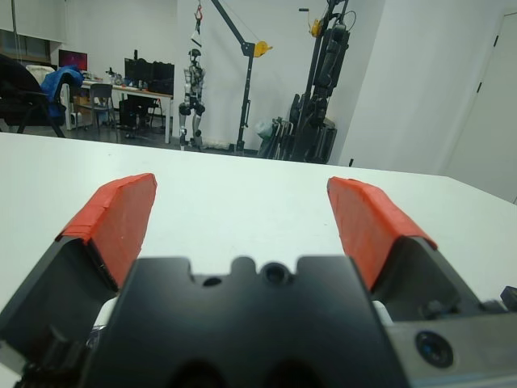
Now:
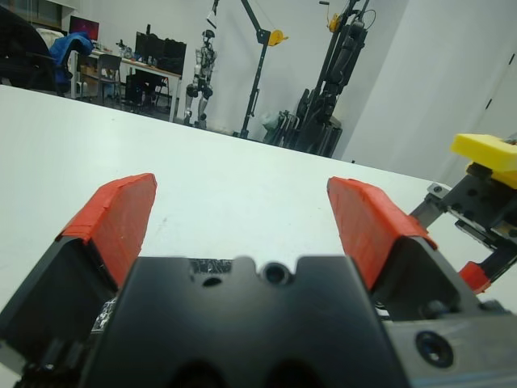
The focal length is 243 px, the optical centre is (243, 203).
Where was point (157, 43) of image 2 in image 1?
[145, 67]
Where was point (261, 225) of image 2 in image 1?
[268, 249]
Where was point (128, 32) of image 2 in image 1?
[117, 60]
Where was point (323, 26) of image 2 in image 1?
[305, 32]
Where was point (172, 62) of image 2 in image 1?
[162, 84]
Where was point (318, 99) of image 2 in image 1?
[309, 103]
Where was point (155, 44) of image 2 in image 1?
[144, 68]
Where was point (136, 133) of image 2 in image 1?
[134, 165]
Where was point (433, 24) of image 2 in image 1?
[413, 17]
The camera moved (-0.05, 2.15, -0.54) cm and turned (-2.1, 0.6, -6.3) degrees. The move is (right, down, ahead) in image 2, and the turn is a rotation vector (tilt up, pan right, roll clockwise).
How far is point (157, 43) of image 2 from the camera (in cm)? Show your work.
Same point in image 1: (145, 67)
Lens distortion: small
Without the rotation = (145, 67) rotated by (2.1, -0.6, 6.3) degrees = (156, 44)
Disparity in x = 156 - 157 = -1 px, too small to triangulate
Depth by eye ≈ 294.8 cm
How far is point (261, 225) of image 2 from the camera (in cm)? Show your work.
Same point in image 1: (268, 249)
Lens distortion: small
Without the rotation = (268, 249) rotated by (2.1, -0.6, 6.3) degrees = (261, 242)
Disparity in y = 242 - 225 = 17 px
Pixels from centre = 242 - 203 = 39 px
Depth = (focal length * move down - pixels from centre * move ahead) / disparity = (243 * 2.15 - 39 * (-0.54)) / 17 = (522.45 - (-21.06)) / 17 = 543.51 / 17 = 32.0 cm
